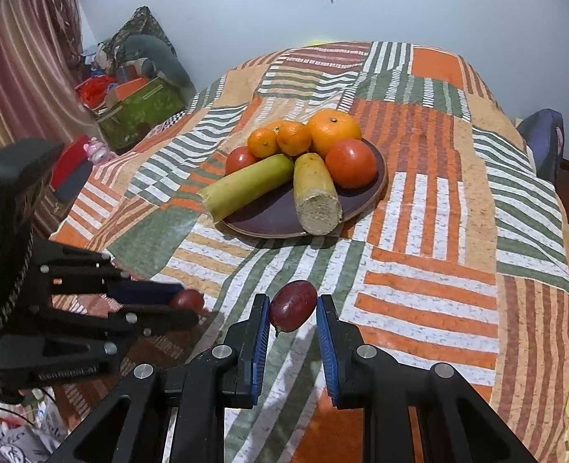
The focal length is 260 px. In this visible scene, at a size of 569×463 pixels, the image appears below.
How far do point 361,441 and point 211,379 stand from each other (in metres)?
0.12

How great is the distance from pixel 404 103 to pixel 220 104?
0.39 m

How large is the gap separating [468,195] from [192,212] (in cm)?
30.3

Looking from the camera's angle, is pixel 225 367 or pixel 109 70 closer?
pixel 225 367

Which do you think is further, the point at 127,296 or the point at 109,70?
the point at 109,70

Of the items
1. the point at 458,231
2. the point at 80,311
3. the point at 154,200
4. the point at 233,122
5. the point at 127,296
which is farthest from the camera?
the point at 233,122

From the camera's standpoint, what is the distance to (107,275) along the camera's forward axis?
0.469 feet

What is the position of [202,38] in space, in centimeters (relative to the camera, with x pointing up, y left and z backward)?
(113.2, 48.6, -114.1)

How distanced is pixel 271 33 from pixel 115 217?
123.8 centimetres

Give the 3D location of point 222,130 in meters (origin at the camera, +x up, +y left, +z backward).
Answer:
(0.194, 0.118, -0.456)

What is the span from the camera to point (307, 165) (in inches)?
8.90

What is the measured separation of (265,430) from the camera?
0.12m

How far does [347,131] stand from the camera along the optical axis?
25.5 cm

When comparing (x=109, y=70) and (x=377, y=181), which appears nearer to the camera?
(x=377, y=181)

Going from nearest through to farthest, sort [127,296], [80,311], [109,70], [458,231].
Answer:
[127,296], [458,231], [80,311], [109,70]

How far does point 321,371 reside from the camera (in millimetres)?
145

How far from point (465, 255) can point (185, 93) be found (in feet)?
5.86

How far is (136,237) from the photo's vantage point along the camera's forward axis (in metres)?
0.30

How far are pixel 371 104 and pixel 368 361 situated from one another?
0.40 meters

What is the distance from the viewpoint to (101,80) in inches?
44.82

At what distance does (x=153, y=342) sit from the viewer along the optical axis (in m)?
0.18

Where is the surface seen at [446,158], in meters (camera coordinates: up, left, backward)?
(0.086, -0.186, -0.247)

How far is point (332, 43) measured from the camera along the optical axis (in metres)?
0.51
